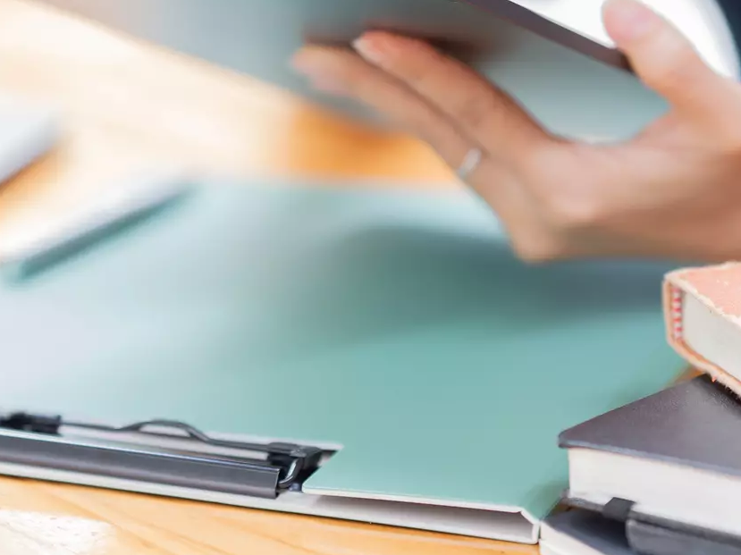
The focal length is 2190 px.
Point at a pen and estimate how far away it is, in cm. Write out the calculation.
Pixel: (96, 227)
Edges: (4, 273), (192, 180)
Apparent span = √((192 − 4)² + (273 − 180)²) = 210 px
Real span ≈ 8.0 cm
Distance from the camera = focal length × real span ÷ apparent span = 2190 × 8.0 ÷ 210 = 83.4 cm
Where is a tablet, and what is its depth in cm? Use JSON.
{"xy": [337, 15], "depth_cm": 68.7}
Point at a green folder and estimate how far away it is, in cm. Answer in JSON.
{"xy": [277, 354], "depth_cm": 72.4}
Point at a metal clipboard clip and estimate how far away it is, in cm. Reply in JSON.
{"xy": [155, 454], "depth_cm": 65.7}
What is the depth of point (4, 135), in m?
0.95
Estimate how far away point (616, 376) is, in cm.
69.5
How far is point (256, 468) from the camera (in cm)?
64.6
